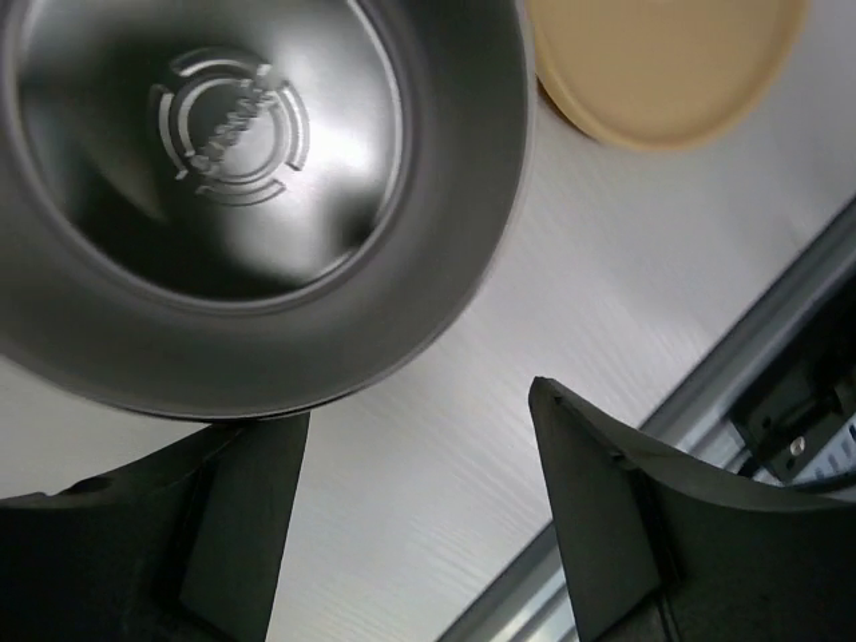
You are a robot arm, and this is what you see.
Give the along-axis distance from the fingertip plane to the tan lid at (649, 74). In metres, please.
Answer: 0.094 metres
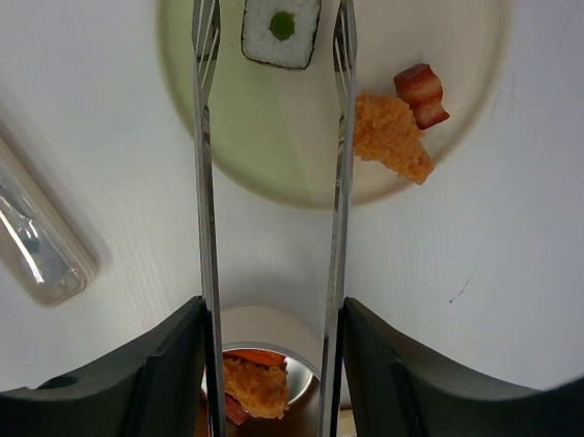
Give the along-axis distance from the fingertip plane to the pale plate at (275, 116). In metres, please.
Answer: 0.152 metres
